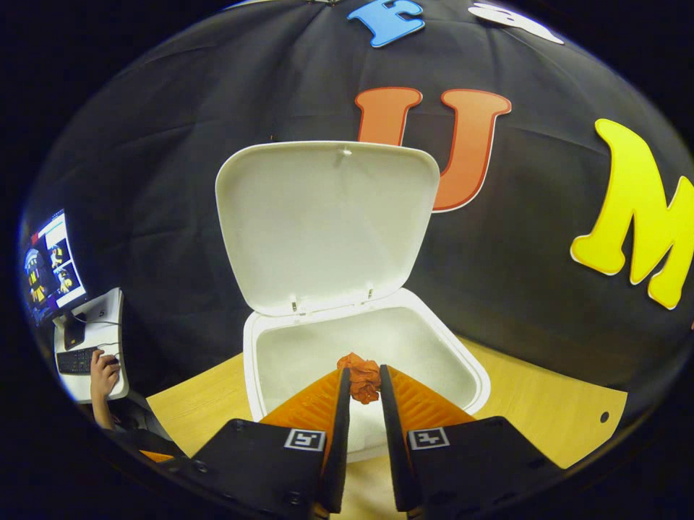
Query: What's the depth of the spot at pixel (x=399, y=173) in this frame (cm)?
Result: 20.1 cm
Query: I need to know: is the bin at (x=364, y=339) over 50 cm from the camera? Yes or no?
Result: no
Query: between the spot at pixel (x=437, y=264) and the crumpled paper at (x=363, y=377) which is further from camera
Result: the spot at pixel (x=437, y=264)
